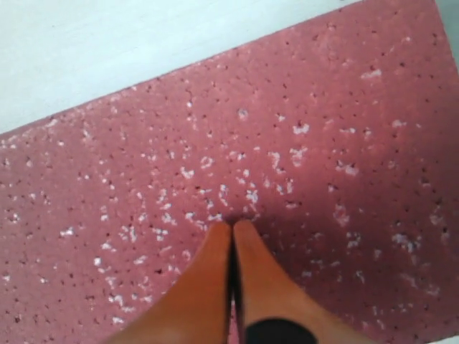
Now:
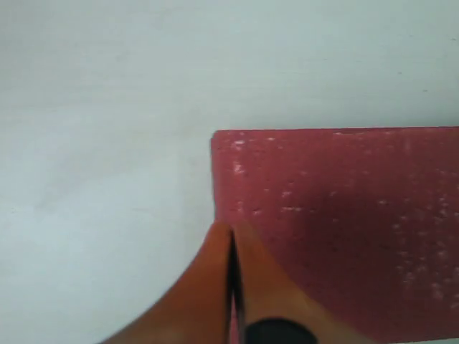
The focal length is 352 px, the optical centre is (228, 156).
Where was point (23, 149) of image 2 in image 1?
out of view
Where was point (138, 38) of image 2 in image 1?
out of view
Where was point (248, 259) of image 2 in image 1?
on the gripper
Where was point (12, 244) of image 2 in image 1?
out of view
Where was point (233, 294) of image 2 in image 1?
on the gripper
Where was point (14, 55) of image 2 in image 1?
out of view
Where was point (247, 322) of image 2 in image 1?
on the gripper
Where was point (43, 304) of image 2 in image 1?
out of view
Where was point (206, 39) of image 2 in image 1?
out of view
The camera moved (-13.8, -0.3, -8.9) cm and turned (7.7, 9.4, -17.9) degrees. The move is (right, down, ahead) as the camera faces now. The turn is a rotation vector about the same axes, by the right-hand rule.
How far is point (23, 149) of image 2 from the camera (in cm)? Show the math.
In image 1: out of view, so can't triangulate
Estimated depth ≈ 22.7 cm
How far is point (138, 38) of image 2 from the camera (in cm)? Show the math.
In image 1: out of view, so can't triangulate
Estimated depth ≈ 24.4 cm
